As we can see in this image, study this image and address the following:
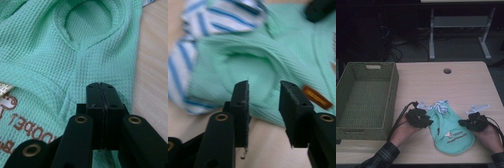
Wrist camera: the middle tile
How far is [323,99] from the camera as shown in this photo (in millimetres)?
133

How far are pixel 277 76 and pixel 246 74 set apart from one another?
30 mm

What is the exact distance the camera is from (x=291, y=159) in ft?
0.434

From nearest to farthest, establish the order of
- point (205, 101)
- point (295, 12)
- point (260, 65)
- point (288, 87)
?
point (288, 87) → point (205, 101) → point (260, 65) → point (295, 12)

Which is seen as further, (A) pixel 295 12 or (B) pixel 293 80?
(A) pixel 295 12

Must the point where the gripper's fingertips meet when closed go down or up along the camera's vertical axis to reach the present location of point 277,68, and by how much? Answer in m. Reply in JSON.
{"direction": "up", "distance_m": 0.022}

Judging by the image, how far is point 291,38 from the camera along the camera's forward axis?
17.5cm

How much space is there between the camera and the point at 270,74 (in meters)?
0.148

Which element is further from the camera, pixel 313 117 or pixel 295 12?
pixel 295 12

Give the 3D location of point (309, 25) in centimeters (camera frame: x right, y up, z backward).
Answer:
(7.3, 7.4, -19.3)

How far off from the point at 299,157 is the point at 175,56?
14.0 cm

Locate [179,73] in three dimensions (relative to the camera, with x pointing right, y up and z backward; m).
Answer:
(-0.062, 0.009, -0.129)

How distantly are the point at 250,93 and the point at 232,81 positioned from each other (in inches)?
0.76

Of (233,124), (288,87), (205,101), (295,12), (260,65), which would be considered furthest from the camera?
(295,12)

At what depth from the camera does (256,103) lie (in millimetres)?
132

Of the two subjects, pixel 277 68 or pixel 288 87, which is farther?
pixel 277 68

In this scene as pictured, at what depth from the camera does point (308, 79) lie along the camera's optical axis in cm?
14.1

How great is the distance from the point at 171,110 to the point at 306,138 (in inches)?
4.54

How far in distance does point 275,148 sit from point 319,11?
0.161 m

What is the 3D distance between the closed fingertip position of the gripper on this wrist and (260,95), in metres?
0.021

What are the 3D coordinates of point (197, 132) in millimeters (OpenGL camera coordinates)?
(-48, -42, -131)

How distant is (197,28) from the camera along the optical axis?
14.5cm

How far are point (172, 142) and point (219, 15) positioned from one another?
0.131 metres

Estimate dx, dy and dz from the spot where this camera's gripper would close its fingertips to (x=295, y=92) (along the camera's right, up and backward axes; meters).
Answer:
(0.016, 0.003, 0.027)

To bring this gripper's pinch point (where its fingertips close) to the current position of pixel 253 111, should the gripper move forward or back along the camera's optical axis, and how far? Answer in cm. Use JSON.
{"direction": "forward", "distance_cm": 2.4}

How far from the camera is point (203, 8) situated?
0.155m

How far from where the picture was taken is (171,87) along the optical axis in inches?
4.98
